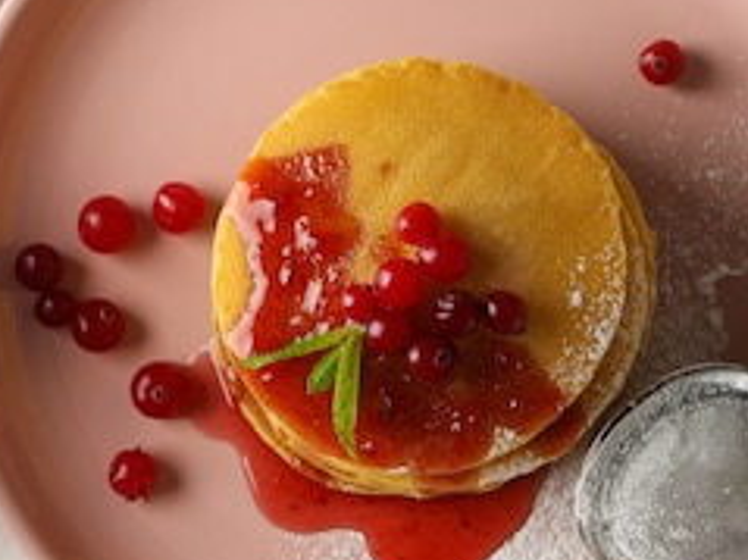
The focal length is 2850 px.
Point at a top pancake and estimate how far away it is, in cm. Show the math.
Pixel: (483, 201)
Edge pixels: (214, 317), (640, 220)
Span in the image = sqrt((640 - 214)**2 + (317 - 220)**2) = 437 px
True span ~ 9.5 cm
Distance = focal length * true span / span in the image = 2850 * 9.5 / 437 = 62.0 cm
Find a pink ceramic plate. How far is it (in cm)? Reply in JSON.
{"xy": [273, 26], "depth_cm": 65.0}
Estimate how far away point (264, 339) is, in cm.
61.5
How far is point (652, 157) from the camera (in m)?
0.64
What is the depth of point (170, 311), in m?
0.65
